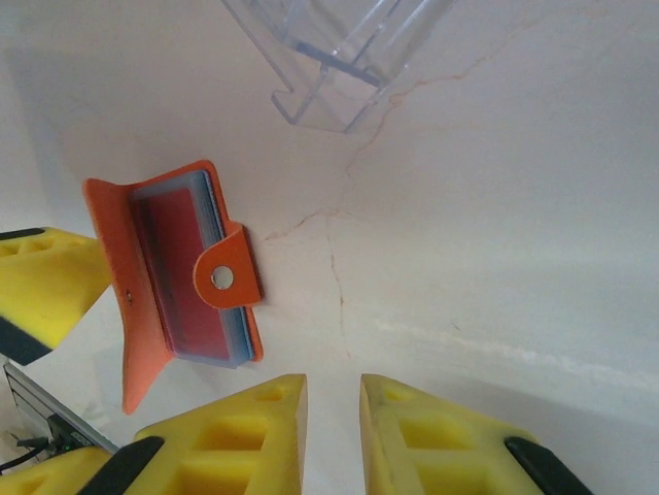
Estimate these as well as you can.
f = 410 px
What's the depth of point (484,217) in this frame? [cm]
11.6cm
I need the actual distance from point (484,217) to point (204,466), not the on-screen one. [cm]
9.4cm
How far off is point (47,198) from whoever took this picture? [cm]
33.5cm
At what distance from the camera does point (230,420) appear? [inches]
2.8in
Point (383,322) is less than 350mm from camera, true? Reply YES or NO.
YES
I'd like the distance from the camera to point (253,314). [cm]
19.7cm
